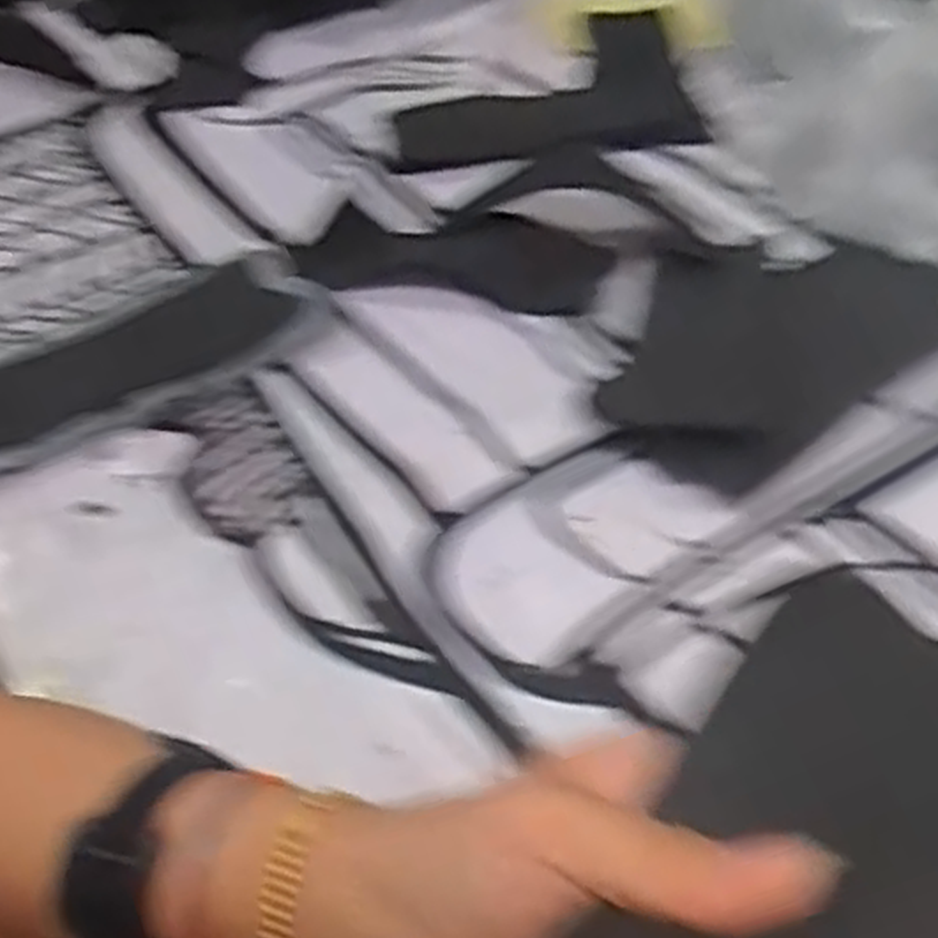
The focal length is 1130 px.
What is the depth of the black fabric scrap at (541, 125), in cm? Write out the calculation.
Opposite edges: (394, 128), (691, 97)
Physical span ~ 21.6 cm
Span in the image = sqrt((691 - 394)**2 + (128 - 97)**2) = 299 px
Distance from the camera = focal length * physical span / span in the image = 1130 * 21.6 / 299 = 81.6 cm
